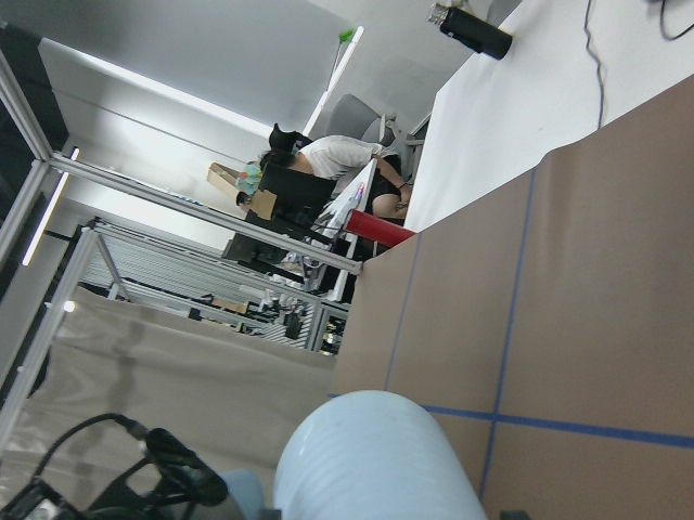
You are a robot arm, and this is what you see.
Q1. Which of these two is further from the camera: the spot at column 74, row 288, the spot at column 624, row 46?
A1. the spot at column 74, row 288

